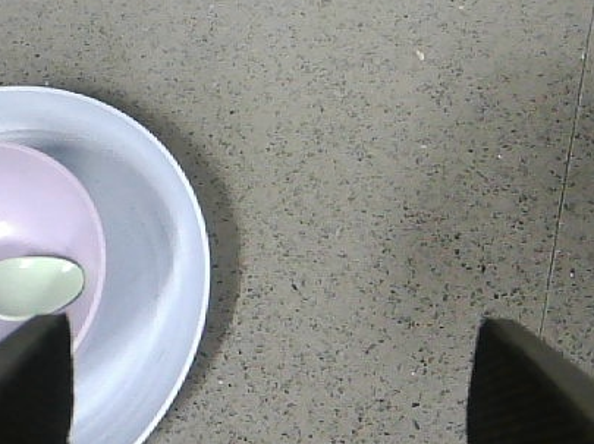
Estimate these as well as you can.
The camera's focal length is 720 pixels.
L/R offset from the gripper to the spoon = 0.13 metres to the left
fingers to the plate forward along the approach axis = 0.21 metres
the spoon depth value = 0.36 metres
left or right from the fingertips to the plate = left
